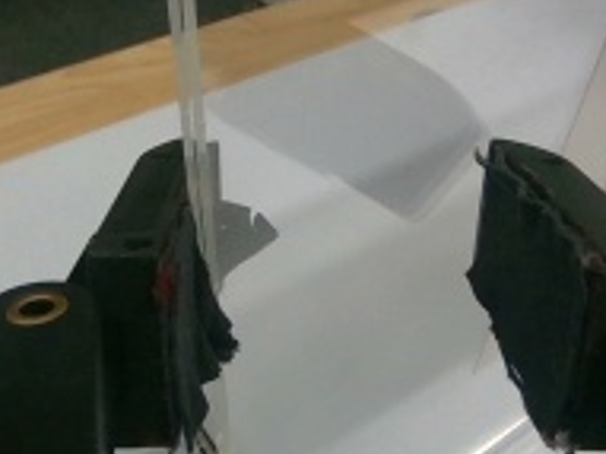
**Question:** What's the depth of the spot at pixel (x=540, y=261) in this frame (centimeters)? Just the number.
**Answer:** 8.5

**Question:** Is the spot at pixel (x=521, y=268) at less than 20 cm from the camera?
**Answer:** yes

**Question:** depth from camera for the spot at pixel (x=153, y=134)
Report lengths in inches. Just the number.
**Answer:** 13.0

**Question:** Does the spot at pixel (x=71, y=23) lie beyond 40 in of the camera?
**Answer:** yes

